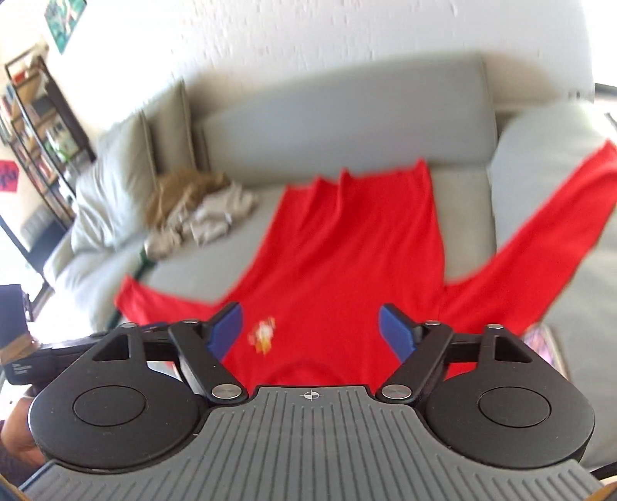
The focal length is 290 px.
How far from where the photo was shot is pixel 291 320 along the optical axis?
41.9 cm

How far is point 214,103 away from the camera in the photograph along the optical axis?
91.3 cm

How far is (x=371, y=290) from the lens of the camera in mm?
414

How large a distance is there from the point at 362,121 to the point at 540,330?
57.1 centimetres

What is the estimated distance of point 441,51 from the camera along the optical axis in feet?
1.78

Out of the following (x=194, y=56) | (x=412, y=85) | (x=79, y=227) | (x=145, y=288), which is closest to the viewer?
(x=412, y=85)

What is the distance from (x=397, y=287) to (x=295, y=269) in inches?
7.49

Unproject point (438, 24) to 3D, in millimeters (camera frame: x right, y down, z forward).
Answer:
(295, -531, 493)

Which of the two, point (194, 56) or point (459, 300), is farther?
point (194, 56)

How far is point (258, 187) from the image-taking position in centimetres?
85.9

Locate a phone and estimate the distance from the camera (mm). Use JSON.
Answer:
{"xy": [543, 347], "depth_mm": 225}

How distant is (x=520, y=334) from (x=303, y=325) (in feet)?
0.95

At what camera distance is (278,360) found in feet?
1.19

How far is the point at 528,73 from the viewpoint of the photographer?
0.47m

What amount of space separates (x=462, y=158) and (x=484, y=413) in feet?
2.06

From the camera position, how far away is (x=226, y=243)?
66.5 cm

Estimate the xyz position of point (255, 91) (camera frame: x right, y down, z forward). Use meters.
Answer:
(-0.195, -0.502, 0.829)

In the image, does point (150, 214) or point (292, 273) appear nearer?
point (292, 273)
